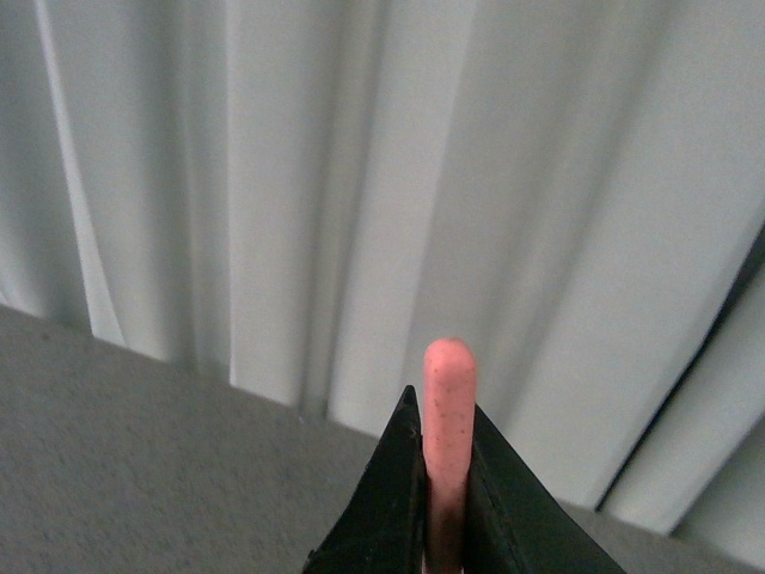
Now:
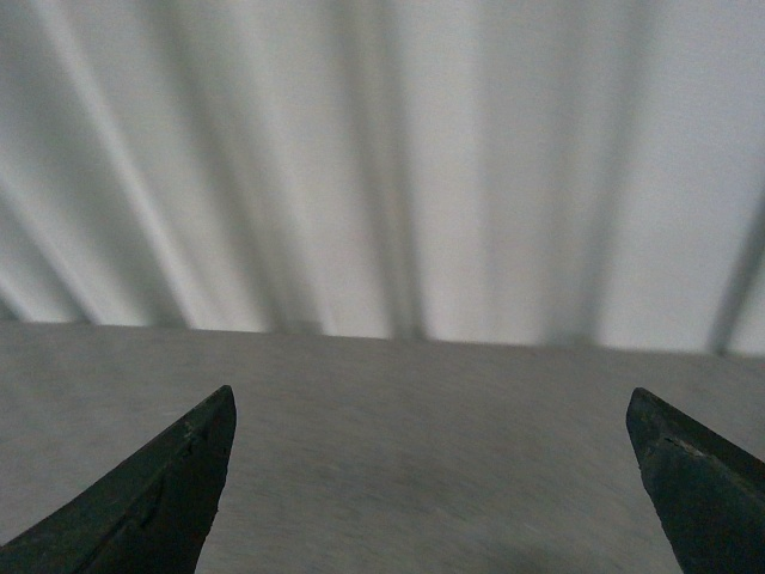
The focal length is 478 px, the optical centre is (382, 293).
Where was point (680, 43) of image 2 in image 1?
[687, 248]
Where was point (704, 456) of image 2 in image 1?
on the gripper
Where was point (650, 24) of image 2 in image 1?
[665, 220]
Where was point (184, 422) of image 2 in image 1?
on the gripper
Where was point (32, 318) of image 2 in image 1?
out of view
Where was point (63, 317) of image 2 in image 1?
out of view
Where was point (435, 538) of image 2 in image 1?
out of view
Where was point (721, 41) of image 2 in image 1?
[723, 260]
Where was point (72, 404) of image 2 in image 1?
out of view
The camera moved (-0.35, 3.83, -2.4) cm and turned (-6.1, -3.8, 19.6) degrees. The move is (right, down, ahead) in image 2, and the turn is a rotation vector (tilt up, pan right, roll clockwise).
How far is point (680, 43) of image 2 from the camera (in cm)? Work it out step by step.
In image 1: (687, 248)
Lens distortion: small
Corrected for the turn = (687, 248) rotated by (6.1, 3.8, -19.6) degrees = (698, 80)
Shift in y = 80 - 43 = 37 px
Pixels from centre = 80 - 293 = -213 px
Depth = (focal length * move down - pixels from centre * move ahead) / shift = (478 * 3.83 - (-213) * (-2.4)) / 37 = (1830.74 - 511.2) / 37 = 1319.54 / 37 = 35.7 cm
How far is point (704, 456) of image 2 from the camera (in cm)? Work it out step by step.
In image 1: it moves with the camera, so can't triangulate
Estimated depth: about 7.8 cm
